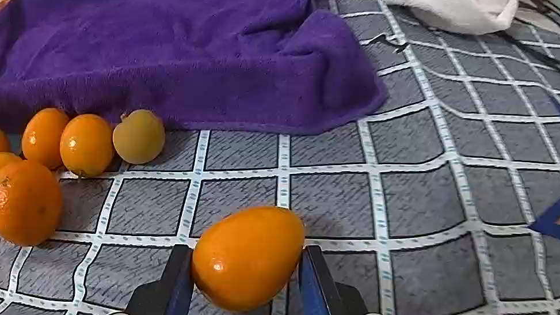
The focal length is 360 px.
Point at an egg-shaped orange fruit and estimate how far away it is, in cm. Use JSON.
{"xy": [247, 255], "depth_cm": 10.4}
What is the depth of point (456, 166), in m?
0.147
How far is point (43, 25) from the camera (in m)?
0.318
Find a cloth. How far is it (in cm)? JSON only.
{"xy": [225, 39], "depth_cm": 24.3}
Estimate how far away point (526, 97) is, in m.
0.184
